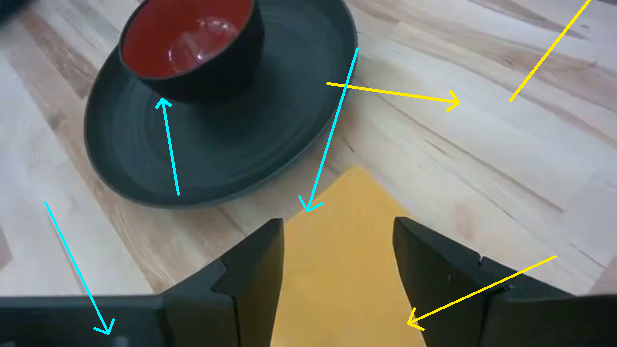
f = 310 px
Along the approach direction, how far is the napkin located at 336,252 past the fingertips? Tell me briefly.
About 7.1 cm.

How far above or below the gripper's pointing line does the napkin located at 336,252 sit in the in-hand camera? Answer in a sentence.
Offset is 5.8 cm down.

